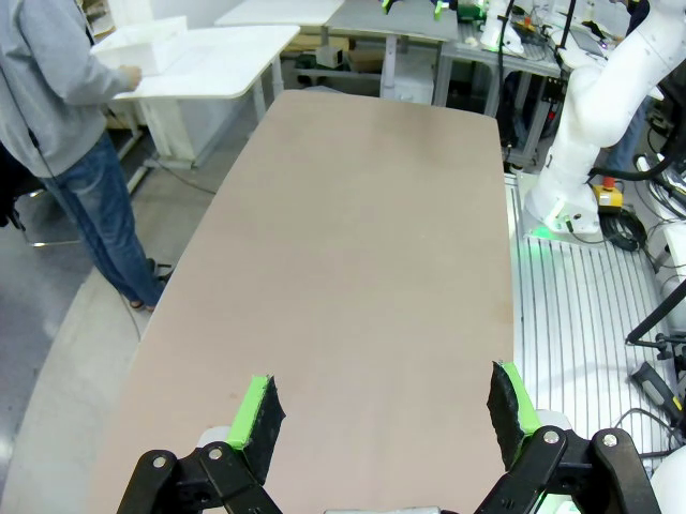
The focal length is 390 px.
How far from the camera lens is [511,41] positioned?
1651 millimetres

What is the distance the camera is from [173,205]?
2052 millimetres

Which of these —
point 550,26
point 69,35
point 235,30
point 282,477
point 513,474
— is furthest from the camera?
point 550,26

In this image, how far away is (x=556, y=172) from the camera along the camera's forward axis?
819 millimetres

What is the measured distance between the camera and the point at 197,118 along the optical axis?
6.976ft

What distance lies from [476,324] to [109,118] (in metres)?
2.968

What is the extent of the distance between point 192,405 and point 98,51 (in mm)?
1394

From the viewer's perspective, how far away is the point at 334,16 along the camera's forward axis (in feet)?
5.745

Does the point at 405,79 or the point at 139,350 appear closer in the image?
the point at 139,350

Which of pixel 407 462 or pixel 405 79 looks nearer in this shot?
pixel 407 462

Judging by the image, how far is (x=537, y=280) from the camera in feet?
2.710

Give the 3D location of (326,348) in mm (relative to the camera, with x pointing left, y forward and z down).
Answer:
(27, 585, 129)

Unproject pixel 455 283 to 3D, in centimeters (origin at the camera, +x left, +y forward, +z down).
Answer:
(-19.0, 65.3, 3.3)

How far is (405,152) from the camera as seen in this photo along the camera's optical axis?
86.0 centimetres

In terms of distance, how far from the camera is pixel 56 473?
1.153 meters

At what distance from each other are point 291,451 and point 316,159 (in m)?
0.608

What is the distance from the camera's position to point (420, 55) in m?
2.308

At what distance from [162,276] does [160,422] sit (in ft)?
4.614

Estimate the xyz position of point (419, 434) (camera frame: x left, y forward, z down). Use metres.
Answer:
(-0.105, 0.504, 0.238)

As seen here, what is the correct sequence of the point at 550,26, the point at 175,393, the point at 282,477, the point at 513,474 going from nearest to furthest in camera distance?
the point at 513,474 < the point at 282,477 < the point at 175,393 < the point at 550,26

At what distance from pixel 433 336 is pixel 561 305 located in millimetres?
396

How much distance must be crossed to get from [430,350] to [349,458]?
0.205m
